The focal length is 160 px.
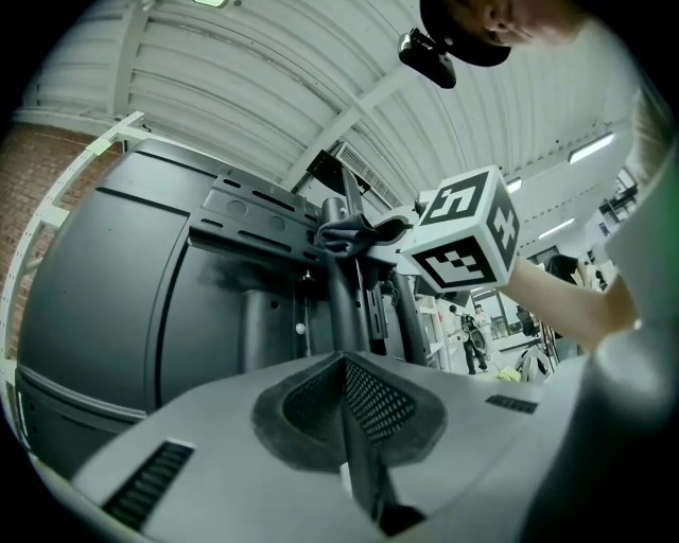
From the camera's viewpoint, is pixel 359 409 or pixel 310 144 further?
pixel 310 144

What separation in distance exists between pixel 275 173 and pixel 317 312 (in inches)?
71.17

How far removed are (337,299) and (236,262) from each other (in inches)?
7.47

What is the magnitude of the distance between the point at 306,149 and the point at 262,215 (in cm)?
158.0

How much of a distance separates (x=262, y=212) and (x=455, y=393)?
0.289 metres

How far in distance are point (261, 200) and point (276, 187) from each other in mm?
255

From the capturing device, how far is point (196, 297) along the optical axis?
0.620 feet

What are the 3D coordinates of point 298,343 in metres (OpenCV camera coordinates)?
(-0.064, 0.109, 0.235)

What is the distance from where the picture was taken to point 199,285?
0.198m

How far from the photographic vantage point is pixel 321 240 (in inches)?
8.64

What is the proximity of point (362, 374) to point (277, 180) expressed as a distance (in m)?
1.998

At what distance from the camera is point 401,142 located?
1261 mm

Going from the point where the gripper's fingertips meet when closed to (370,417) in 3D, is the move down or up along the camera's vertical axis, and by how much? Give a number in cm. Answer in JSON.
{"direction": "down", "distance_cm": 2.5}

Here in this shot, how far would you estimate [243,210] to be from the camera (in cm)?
20.8

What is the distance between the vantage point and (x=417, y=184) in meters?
1.709

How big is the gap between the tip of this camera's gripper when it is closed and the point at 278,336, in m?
0.155

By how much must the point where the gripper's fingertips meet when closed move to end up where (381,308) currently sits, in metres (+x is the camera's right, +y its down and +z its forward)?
(0.082, 0.022, 0.228)

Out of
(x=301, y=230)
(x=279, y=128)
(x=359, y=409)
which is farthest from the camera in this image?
(x=279, y=128)

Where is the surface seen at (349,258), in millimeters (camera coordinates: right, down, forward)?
(15, -23, 245)

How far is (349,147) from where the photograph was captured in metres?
1.167

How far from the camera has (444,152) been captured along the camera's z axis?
1300mm

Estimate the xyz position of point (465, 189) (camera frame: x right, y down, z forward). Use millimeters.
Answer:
(97, -65, 97)

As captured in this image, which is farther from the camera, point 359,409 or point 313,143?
point 313,143

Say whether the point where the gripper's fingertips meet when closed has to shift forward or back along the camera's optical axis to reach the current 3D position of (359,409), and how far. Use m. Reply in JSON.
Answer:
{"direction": "back", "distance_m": 0.031}

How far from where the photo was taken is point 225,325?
7.96 inches

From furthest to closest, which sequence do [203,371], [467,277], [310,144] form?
[310,144], [203,371], [467,277]
